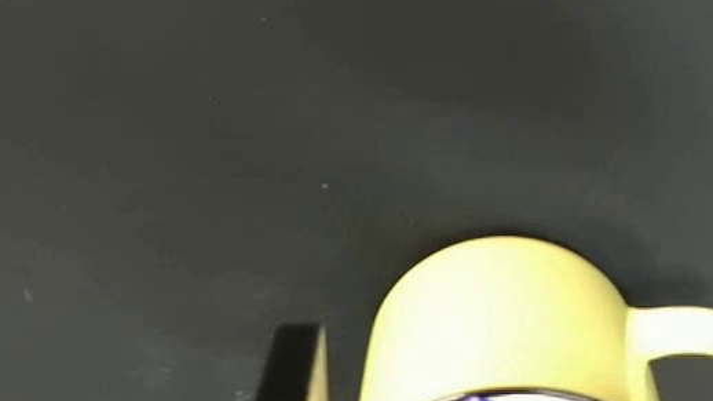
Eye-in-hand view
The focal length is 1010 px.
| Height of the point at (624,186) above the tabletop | 0.0 centimetres |
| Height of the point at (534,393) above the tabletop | 8.3 centimetres |
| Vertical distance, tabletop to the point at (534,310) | 4.3 centimetres |
